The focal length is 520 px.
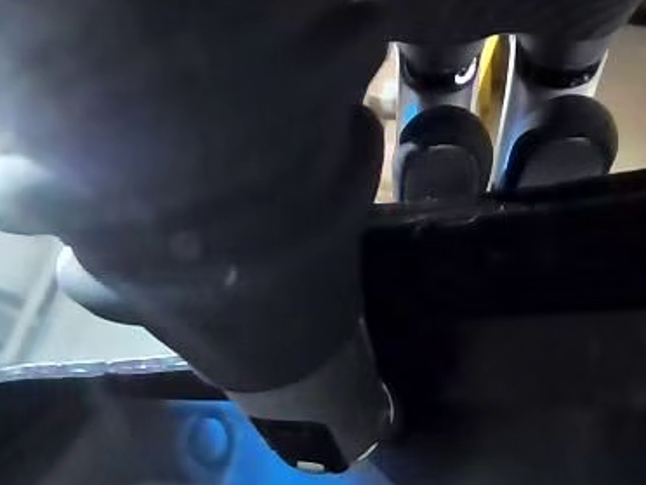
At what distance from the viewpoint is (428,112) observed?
137 millimetres

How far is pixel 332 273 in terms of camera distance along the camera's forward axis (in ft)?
0.24

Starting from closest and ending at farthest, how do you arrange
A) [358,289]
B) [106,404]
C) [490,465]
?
1. [358,289]
2. [490,465]
3. [106,404]

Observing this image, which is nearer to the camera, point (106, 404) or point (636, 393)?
point (636, 393)

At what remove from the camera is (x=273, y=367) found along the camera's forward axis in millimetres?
81

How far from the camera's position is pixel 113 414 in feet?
0.56

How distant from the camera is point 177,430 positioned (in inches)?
5.95

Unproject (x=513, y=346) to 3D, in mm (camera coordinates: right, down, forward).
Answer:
(42, 23, 114)

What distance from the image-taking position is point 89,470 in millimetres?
167

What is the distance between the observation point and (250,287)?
0.07 metres

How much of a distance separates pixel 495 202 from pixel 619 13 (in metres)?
0.04

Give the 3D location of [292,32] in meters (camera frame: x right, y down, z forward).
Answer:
(-0.003, -0.019, 0.053)

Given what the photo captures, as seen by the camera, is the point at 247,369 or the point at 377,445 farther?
the point at 377,445

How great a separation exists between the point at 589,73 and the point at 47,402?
19.3 centimetres

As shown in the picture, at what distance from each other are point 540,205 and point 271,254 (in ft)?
0.19

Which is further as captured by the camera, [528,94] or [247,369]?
[528,94]

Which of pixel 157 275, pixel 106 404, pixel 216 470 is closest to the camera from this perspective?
pixel 157 275

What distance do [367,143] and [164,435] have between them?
12.1 cm

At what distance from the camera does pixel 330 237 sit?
70 millimetres

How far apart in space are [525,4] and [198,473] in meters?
0.13

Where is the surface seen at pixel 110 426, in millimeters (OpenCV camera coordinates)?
(-69, 60, 168)

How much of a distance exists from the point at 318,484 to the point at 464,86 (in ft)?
0.35

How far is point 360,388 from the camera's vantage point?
0.10m
